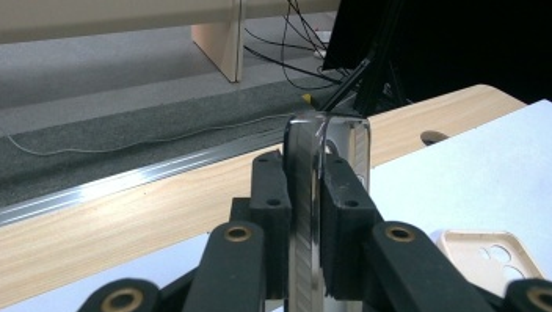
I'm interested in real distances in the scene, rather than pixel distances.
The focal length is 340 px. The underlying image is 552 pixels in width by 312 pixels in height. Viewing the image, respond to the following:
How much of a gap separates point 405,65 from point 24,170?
155.5cm

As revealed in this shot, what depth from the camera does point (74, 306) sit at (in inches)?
9.62

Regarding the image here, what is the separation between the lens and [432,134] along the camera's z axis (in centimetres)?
49.5

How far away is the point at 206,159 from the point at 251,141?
8.44 inches

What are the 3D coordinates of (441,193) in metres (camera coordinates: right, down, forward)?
(0.181, 0.041, 0.374)

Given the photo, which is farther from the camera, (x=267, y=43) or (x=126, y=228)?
(x=267, y=43)

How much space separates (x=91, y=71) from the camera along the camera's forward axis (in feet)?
5.85

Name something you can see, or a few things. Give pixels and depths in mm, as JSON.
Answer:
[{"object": "case", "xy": [306, 204], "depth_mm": 102}]

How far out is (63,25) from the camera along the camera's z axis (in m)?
1.29

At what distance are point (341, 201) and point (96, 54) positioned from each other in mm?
2193

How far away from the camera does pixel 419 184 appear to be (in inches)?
15.03

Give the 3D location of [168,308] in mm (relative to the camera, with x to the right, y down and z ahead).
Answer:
(-20, 28, 62)

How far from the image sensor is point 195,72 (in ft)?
6.11

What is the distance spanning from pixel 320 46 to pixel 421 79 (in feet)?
2.99

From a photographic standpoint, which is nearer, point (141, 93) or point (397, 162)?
point (397, 162)

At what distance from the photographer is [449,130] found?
50.7cm

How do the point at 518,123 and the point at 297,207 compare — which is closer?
the point at 297,207

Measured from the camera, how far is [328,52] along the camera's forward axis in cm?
158.2
